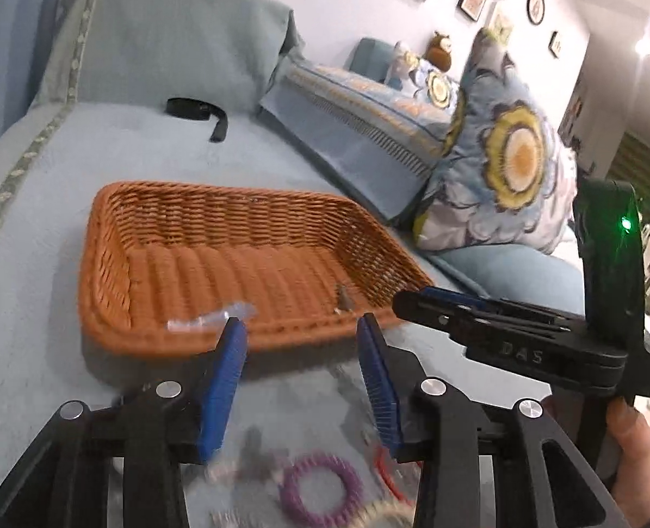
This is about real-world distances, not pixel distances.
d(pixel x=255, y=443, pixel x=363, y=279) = 21 cm
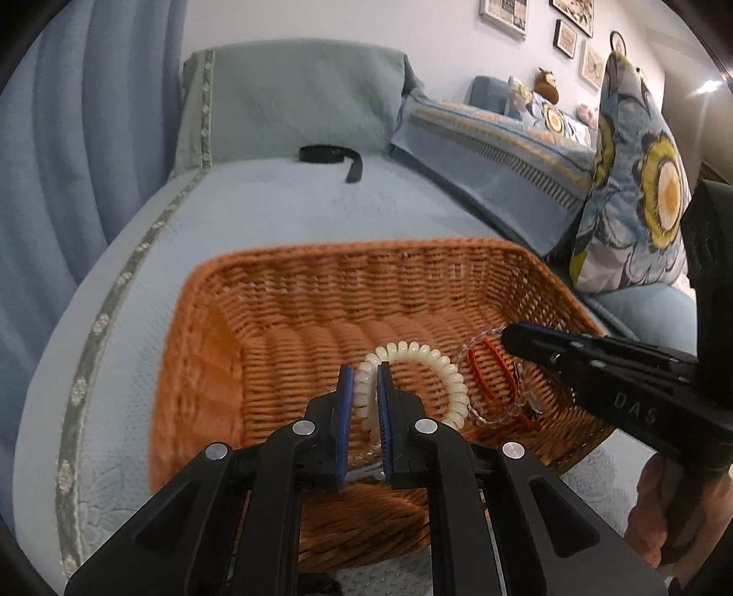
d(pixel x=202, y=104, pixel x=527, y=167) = 93 cm
